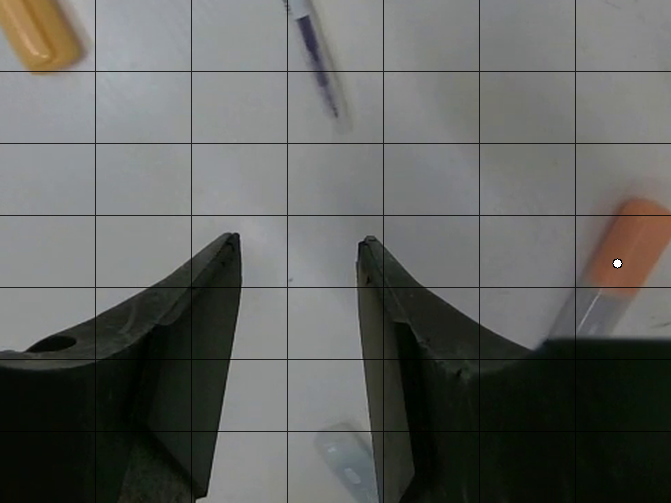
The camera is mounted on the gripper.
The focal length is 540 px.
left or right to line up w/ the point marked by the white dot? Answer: right
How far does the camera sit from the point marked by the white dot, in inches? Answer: 9.6
